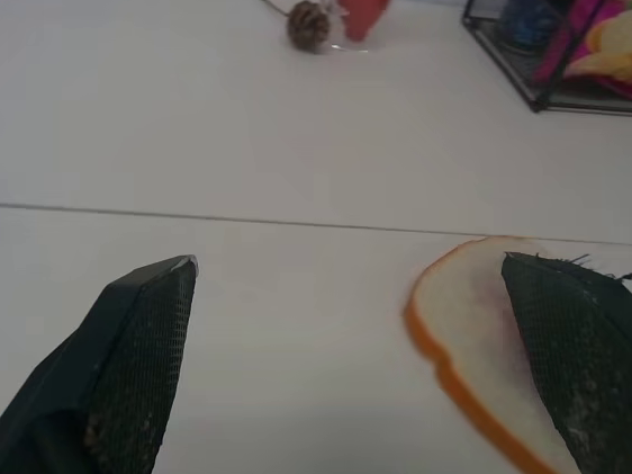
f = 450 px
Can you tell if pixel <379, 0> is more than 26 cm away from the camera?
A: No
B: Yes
B
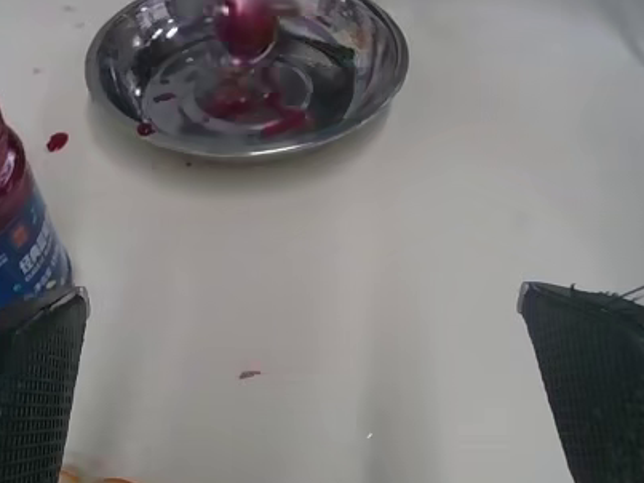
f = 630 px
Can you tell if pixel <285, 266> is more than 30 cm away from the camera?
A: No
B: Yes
A
